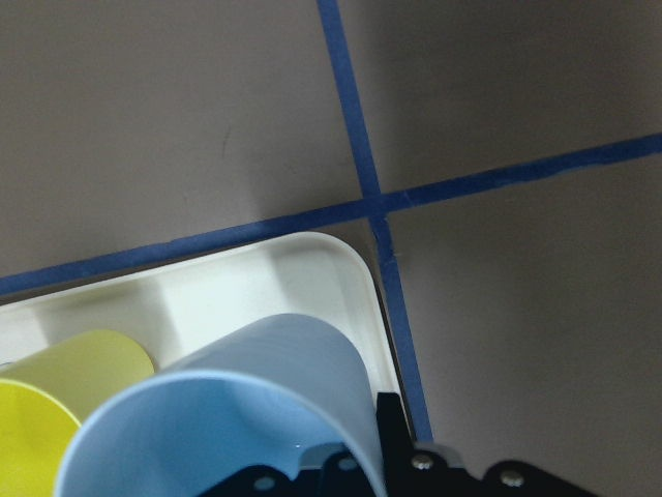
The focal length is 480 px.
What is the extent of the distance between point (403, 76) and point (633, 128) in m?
0.121

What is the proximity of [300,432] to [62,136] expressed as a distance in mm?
202

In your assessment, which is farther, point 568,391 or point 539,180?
point 568,391

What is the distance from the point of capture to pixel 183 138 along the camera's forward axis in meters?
0.257

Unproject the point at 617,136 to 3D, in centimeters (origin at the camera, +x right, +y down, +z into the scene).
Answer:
(14.5, -5.9, 24.6)

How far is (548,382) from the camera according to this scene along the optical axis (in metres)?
0.274

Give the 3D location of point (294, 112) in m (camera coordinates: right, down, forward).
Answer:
(-0.021, -0.072, 0.252)

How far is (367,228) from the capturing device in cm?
26.2

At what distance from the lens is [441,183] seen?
0.255 metres

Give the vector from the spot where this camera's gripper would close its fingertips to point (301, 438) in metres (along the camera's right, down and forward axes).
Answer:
(-0.025, 0.018, 0.031)

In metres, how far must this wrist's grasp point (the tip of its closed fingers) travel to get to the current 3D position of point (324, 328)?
0.064

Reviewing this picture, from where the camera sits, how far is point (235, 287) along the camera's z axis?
26.8 cm

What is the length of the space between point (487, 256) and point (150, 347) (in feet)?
0.650

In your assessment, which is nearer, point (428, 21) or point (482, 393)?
point (428, 21)

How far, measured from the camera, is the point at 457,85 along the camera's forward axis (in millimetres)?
245

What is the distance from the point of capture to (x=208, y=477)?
0.541ft

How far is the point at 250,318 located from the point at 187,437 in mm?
110

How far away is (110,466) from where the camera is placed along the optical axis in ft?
0.432

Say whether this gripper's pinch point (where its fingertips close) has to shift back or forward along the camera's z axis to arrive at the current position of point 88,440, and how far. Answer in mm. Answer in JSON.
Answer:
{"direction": "back", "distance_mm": 37}

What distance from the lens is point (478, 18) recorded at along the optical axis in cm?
23.8

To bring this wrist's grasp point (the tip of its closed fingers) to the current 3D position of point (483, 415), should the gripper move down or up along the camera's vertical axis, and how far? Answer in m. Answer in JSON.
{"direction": "down", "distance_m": 0.039}

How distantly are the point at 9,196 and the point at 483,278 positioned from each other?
10.55 inches

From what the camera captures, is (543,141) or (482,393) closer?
(543,141)

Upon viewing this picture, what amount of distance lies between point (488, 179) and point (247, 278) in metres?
0.141

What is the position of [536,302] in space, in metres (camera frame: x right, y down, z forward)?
(0.112, 0.029, 0.265)
